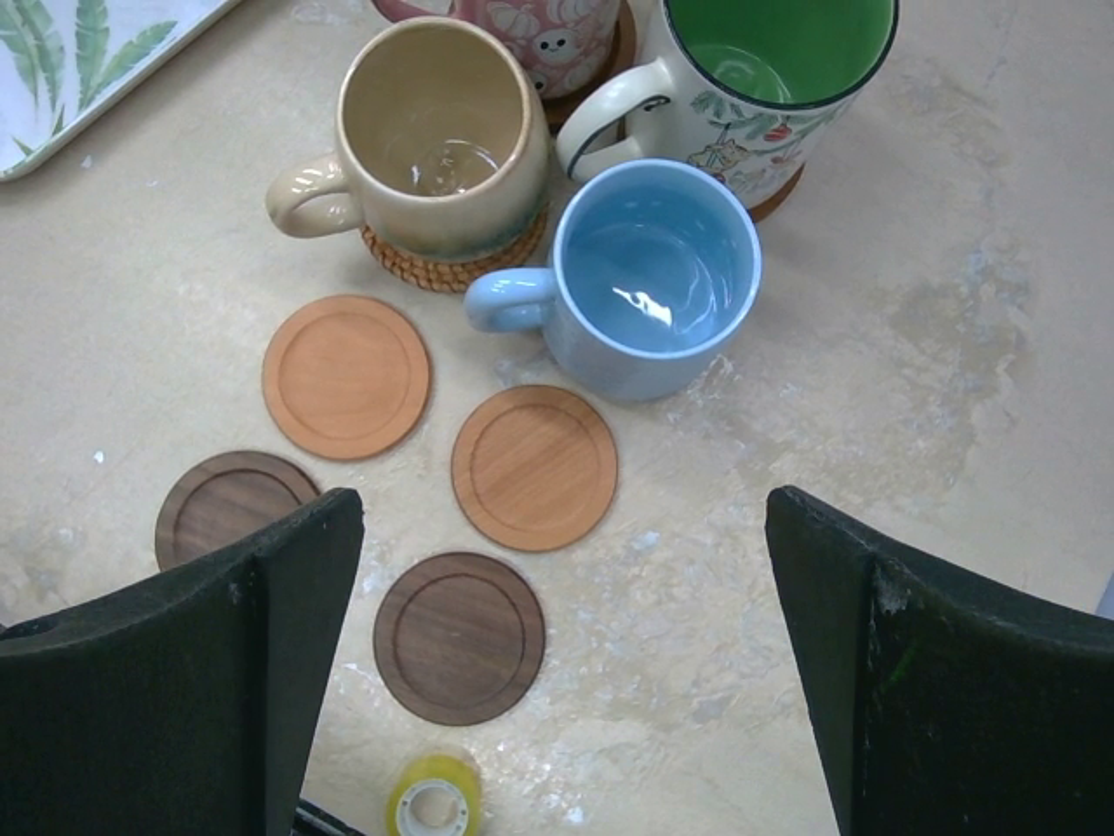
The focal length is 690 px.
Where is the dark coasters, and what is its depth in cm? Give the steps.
Position in the image: (458, 636)
Edges: (459, 552), (459, 725)
Size in pixels = 725 − 552 = 173 px
Physical size ≈ 9.0 cm
Depth = focal length × physical size ÷ size in pixels = 690 × 9.0 ÷ 173 = 35.9 cm
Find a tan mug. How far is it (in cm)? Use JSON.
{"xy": [439, 114], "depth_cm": 35.0}
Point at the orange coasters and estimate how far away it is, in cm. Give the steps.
Position in the image: (345, 375)
Edges: (263, 377), (430, 377)
Size in pixels = 430 − 263 = 167 px
Physical size ≈ 9.0 cm
Depth = focal length × physical size ÷ size in pixels = 690 × 9.0 ÷ 167 = 37.2 cm
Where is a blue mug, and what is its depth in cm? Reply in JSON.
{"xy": [658, 270], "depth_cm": 37.7}
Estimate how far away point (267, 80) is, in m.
0.387
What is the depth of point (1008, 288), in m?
0.404
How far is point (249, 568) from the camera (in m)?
0.098
